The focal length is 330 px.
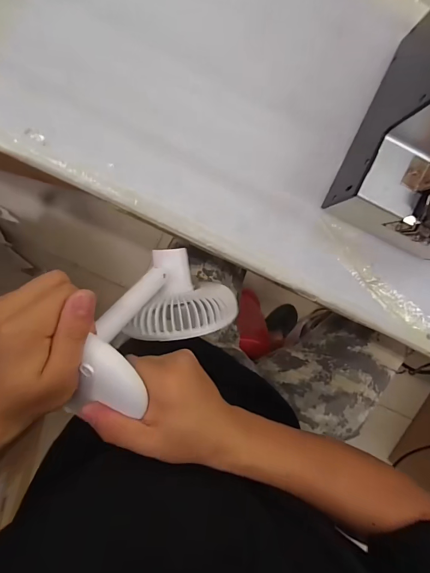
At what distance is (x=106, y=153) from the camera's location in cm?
31.9

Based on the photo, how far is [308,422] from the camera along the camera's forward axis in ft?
1.663

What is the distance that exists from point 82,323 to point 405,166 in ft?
0.896

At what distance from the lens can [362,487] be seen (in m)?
0.280

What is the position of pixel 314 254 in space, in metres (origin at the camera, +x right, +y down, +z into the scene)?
(0.104, -0.034, 0.346)

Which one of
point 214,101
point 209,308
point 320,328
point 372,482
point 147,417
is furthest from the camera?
point 320,328

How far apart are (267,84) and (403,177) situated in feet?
0.508

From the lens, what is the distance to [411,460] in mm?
937

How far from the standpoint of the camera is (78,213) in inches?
41.80

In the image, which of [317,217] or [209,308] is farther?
[209,308]

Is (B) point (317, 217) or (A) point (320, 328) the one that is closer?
(B) point (317, 217)

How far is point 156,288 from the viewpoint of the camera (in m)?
0.330

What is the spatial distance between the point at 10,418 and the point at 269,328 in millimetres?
768

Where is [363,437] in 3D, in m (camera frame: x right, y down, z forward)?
(0.568, 0.581, 1.265)

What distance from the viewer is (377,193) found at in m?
0.266

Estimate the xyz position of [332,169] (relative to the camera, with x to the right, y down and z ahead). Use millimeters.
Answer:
(118, -118, 332)

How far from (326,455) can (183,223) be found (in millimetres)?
250

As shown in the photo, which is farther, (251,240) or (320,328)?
(320,328)

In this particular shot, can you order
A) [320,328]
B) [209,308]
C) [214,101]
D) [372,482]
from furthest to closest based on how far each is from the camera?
[320,328] → [209,308] → [214,101] → [372,482]

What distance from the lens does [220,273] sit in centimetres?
51.7

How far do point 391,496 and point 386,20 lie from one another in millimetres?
440

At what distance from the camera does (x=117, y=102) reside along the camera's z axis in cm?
31.0

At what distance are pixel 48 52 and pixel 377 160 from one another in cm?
31.1
